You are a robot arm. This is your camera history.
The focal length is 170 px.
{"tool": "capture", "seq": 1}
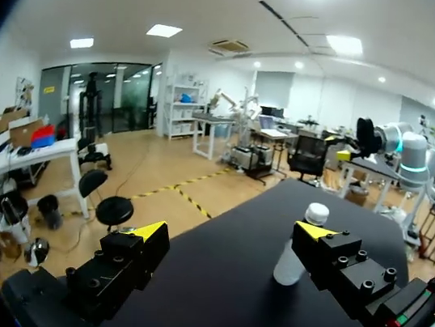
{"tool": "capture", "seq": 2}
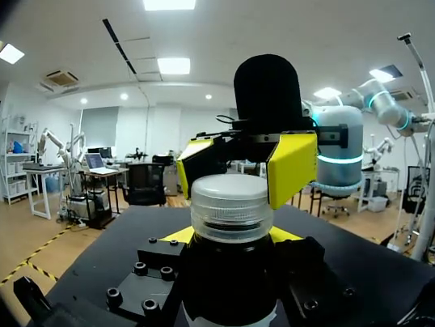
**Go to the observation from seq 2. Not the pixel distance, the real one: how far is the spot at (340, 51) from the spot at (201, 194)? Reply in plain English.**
approx 2.85 m

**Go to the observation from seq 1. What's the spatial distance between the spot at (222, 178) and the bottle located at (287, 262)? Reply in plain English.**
About 2.26 m, straight-line.

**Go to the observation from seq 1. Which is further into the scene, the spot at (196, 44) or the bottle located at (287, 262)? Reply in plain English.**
The spot at (196, 44), it's more distant.

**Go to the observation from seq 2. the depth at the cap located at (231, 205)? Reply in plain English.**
The cap located at (231, 205) sits about 0.08 m away.

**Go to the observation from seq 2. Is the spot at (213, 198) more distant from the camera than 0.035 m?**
yes

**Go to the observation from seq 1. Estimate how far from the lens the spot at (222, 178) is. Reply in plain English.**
The camera is 2.53 m from the spot at (222, 178).

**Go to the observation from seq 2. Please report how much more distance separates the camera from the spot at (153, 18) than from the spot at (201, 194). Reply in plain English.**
Close to 1.23 m.

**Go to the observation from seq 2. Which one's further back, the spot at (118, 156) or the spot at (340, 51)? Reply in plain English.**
That would be the spot at (118, 156).

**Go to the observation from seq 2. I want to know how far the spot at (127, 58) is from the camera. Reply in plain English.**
2.07 m, roughly.

